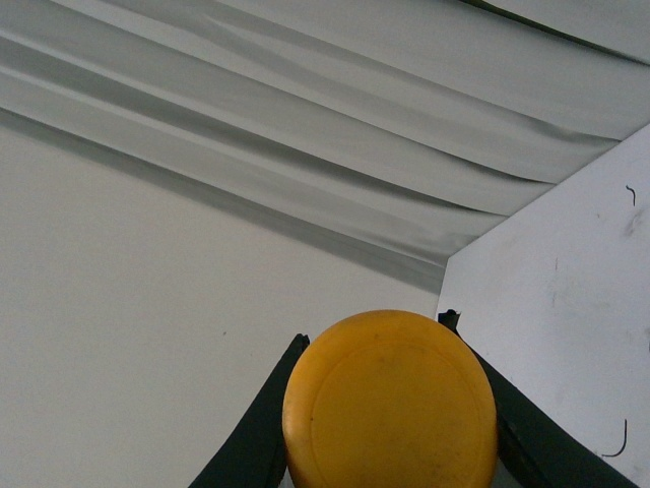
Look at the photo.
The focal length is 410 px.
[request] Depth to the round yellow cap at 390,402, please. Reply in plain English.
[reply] The round yellow cap at 390,402 sits about 0.068 m away.
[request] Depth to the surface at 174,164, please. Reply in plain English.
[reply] The surface at 174,164 sits about 0.862 m away.
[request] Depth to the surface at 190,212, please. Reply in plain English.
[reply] The surface at 190,212 sits about 0.915 m away.
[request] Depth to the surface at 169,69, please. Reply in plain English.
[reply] The surface at 169,69 sits about 0.566 m away.
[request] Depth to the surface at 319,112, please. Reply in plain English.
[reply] The surface at 319,112 sits about 0.575 m away.
